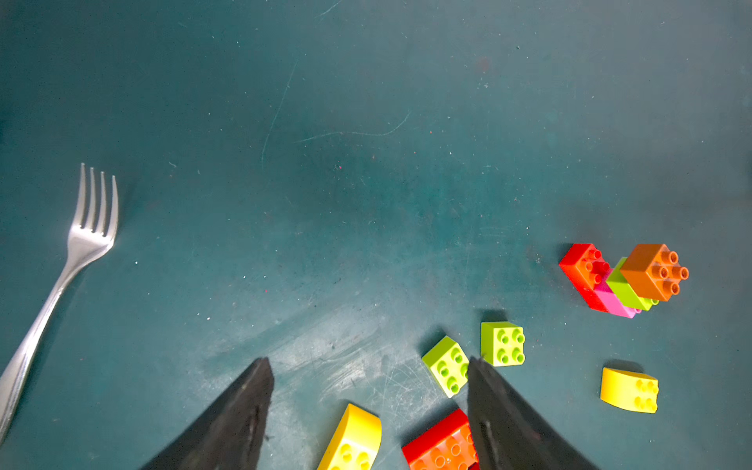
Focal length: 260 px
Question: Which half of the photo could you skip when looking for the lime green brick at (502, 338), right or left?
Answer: left

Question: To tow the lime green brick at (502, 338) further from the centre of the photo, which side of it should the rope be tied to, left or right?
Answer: right

